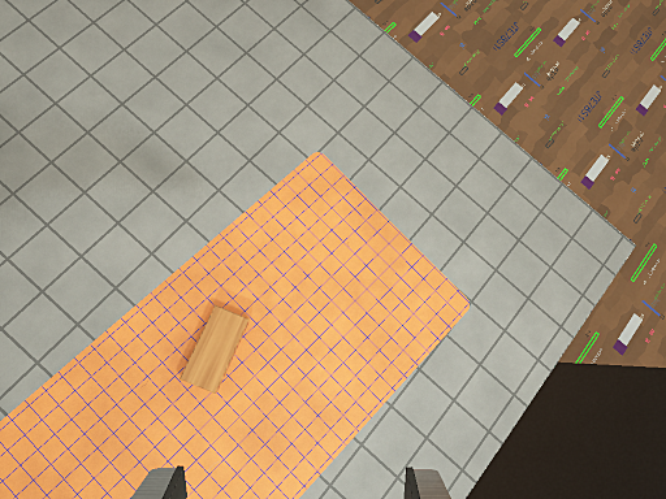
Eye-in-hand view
Along the camera's viewing axis, the spot at (x=52, y=480) is 0.381 meters out.
In the photo, the spot at (x=52, y=480) is found to the left of the gripper.
Straight-line range from the fingertips to the block seen at (x=215, y=350): 0.294 meters.
Distance from the claw tips to the spot at (x=199, y=389) is estimated at 0.314 meters.
Projected onto the approach axis, the distance from the fingertips to the spot at (x=554, y=360) comes to 0.305 meters.
